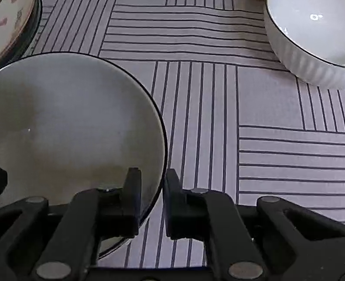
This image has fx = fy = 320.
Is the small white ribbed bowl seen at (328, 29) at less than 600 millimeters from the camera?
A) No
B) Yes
B)
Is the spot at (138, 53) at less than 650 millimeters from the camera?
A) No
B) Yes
B)
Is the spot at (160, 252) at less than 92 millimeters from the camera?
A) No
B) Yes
A)
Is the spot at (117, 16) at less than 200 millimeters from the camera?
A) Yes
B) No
B)
